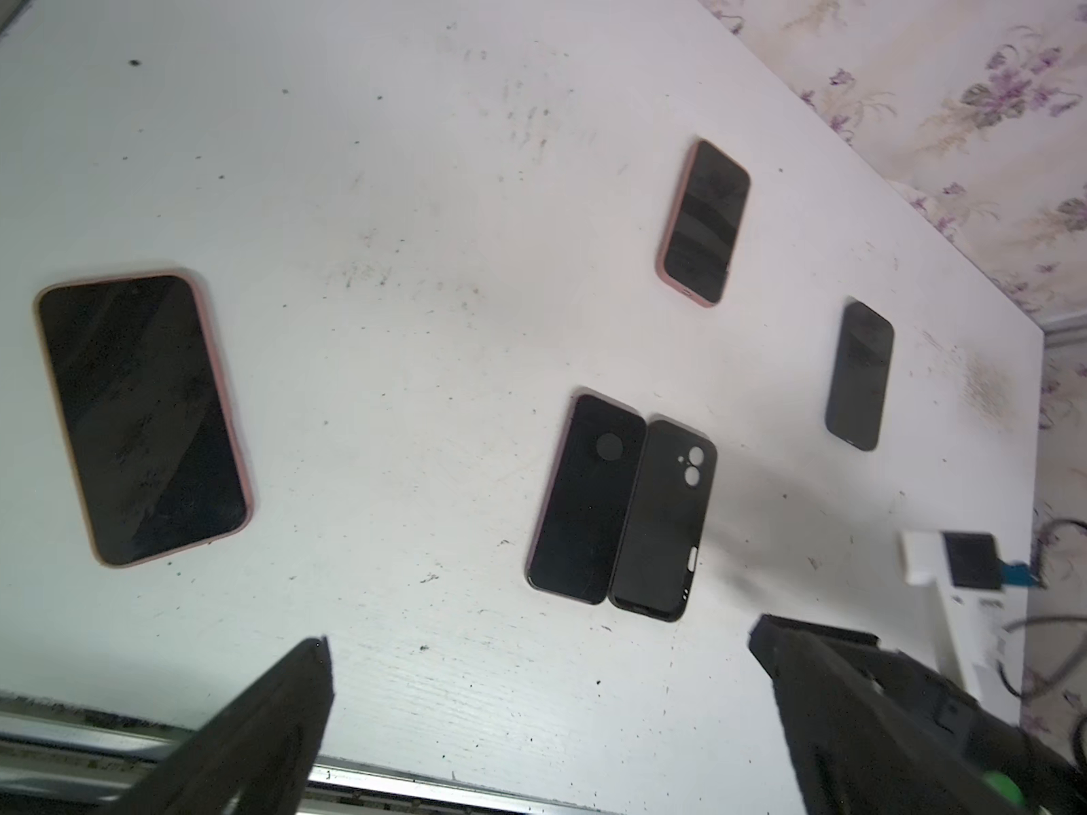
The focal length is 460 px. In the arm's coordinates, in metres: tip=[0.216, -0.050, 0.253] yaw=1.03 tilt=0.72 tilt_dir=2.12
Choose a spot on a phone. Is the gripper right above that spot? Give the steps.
Phone: pixel (151, 443)
Spot straight below the gripper: (415, 537)
Offset right in the picture ≈ -0.149 m
Offset up in the picture ≈ 0.056 m
Picture right, in the arm's axes = (cos(yaw), sin(yaw)) = (cos(1.03), sin(1.03)) = (0.515, 0.857)
Picture up, in the arm's axes = (-sin(yaw), cos(yaw)) = (-0.857, 0.515)
Move = offset right · picture right + offset up · picture up = -0.149 · (0.515, 0.857) + 0.056 · (-0.857, 0.515) = (-0.125, -0.099) m
Target = tip + move = (0.216, -0.050) + (-0.125, -0.099) = (0.091, -0.149) m
Length of the move = √((-0.125)² + (-0.099)²) = 0.159 m
Lined up (within 0.02 m)? 0.159 ≥ 0.02, so no
